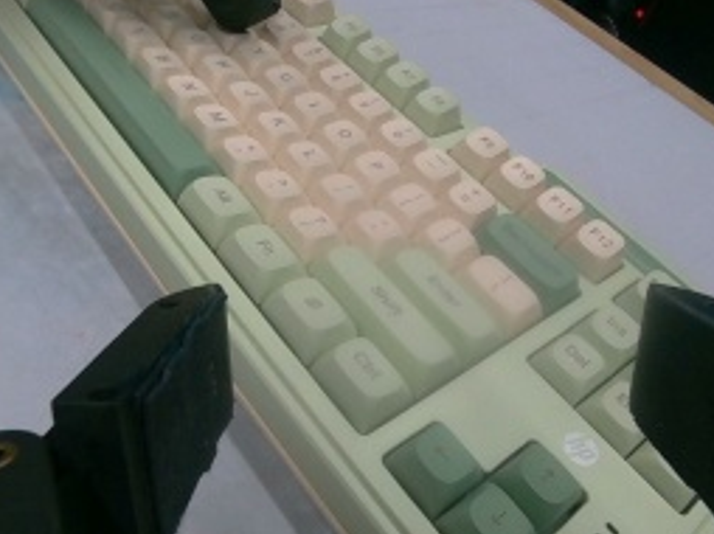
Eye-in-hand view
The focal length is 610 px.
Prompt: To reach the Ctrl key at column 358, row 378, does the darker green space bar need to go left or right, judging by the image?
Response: right

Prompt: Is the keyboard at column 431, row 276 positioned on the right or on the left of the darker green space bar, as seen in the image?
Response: right

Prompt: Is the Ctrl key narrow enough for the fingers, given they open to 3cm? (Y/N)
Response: Y

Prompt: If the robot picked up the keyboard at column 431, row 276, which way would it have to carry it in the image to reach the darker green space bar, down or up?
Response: up

